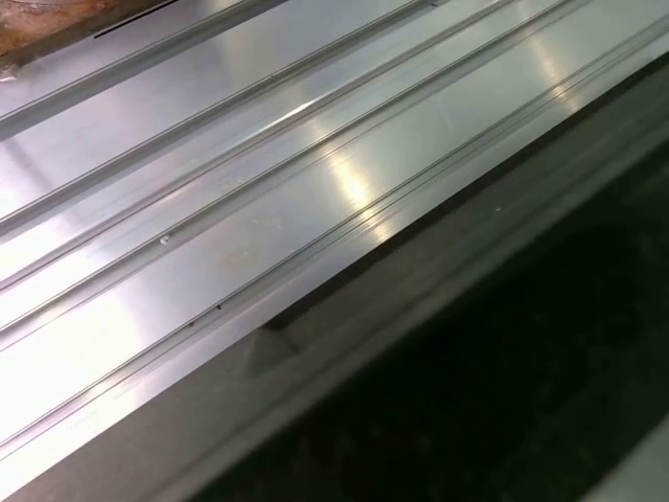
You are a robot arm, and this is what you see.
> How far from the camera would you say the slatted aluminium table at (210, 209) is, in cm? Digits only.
19.3
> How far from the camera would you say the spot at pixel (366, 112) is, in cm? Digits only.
21.1
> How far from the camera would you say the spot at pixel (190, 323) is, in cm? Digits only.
18.8
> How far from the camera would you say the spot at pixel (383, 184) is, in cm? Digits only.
20.8
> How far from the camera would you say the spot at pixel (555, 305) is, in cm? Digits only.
21.5
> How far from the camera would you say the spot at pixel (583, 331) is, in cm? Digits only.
21.6
